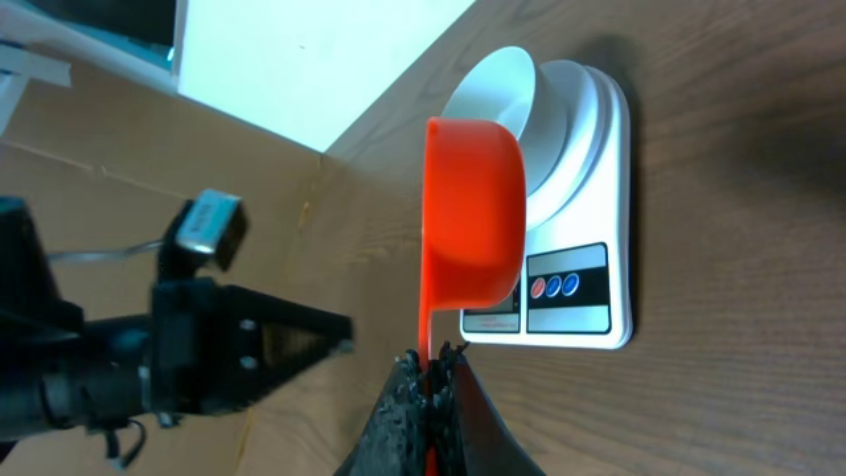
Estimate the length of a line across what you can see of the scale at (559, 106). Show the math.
Actual size ≈ 18.2 cm
Edges: (535, 66), (540, 345)
Size in pixels = √((540 - 535)² + (345 - 66)²) = 279 px
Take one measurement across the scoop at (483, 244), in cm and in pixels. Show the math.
Actual size ≈ 2.5 cm
Edges: (421, 242), (524, 246)
Size in pixels = √((524 - 421)² + (246 - 242)²) = 103 px
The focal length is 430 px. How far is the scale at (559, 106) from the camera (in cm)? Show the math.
Depth = focal length · actual size / size in pixels = 430 · 18.2 / 279 = 28.1 cm
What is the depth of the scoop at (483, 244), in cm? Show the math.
Depth = focal length · actual size / size in pixels = 430 · 2.5 / 103 = 10.4 cm
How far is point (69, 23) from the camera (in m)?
0.87
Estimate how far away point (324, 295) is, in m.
0.76
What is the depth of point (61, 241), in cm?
80.2
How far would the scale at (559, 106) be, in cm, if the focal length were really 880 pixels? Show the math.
Depth = focal length · actual size / size in pixels = 880 · 18.2 / 279 = 57.4 cm
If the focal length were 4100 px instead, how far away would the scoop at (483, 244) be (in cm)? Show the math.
Depth = focal length · actual size / size in pixels = 4100 · 2.5 / 103 = 99.5 cm
